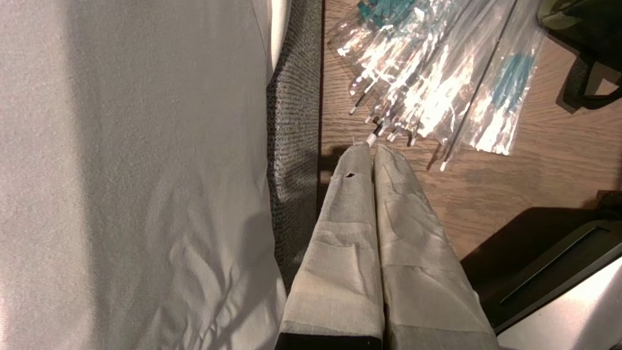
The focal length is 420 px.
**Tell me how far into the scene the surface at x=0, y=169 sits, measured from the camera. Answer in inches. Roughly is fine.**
4

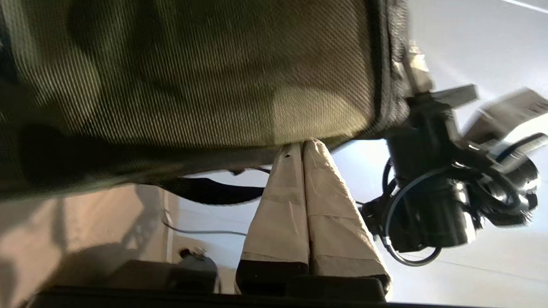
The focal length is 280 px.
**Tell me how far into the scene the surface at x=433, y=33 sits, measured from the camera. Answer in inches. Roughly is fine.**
30

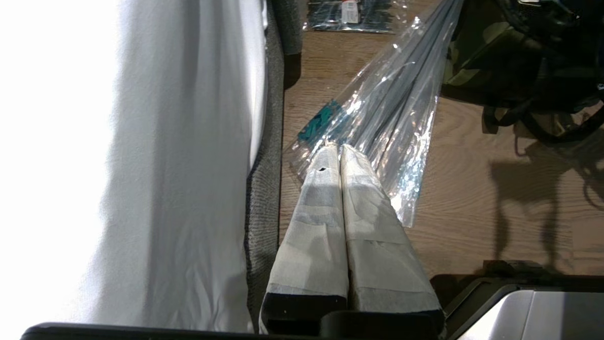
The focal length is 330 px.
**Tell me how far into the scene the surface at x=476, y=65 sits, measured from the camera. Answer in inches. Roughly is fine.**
23

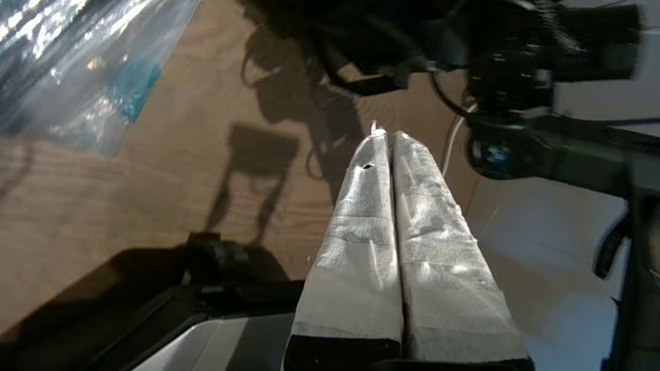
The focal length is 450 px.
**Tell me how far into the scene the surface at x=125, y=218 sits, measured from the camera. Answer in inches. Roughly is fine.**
27

